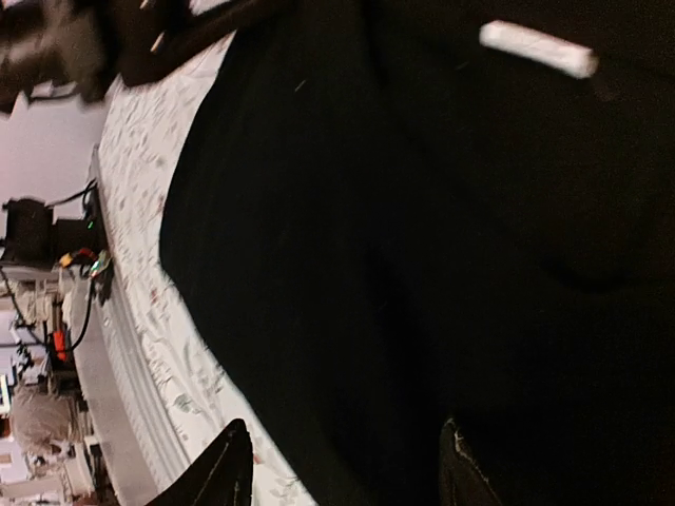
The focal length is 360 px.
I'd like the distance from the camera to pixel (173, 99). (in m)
0.268 m.
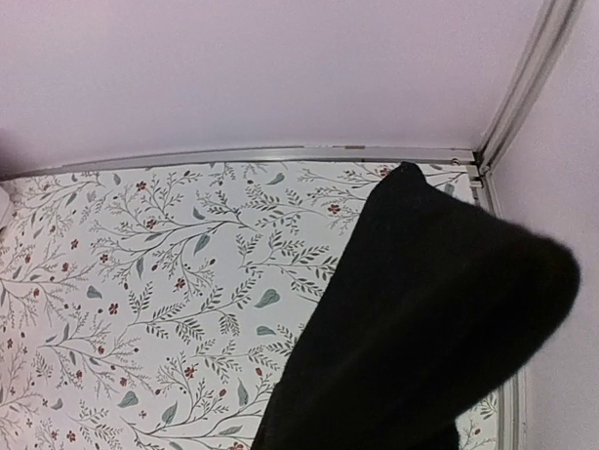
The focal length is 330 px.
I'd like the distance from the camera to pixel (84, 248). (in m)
0.439 m.
